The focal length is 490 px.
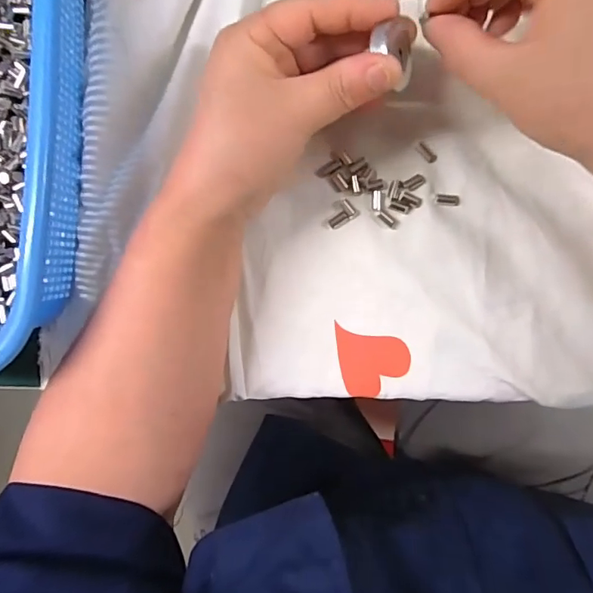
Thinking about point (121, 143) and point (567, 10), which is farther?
point (121, 143)

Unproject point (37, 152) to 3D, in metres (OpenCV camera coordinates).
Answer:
(-0.114, -0.063, 0.213)

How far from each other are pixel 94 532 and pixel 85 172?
187 millimetres

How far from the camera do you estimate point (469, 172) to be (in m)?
0.276

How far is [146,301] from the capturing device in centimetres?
23.2

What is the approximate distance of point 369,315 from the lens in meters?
0.288

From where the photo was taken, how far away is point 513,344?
282 mm

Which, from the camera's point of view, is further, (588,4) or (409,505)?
(409,505)

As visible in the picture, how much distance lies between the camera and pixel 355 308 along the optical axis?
288 mm

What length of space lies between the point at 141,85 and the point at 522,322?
25.0 cm

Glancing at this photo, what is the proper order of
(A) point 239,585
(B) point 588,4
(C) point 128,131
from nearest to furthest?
(B) point 588,4 < (A) point 239,585 < (C) point 128,131

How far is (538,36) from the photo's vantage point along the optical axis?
0.193 metres

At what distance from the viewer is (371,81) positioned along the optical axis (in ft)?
0.679

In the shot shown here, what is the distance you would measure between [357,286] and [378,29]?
134 mm

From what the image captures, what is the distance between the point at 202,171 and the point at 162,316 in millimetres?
72

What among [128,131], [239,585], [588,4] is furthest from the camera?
[128,131]

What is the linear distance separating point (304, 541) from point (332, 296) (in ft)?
0.427

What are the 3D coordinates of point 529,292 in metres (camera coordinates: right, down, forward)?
(0.134, -0.002, 0.281)

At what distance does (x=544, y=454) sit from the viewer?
41.5 cm

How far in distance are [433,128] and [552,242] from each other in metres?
0.092

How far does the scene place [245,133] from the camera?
0.216m

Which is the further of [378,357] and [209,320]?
[378,357]

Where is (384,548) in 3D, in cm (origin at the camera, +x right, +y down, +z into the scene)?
(4.5, 13.0, 25.4)
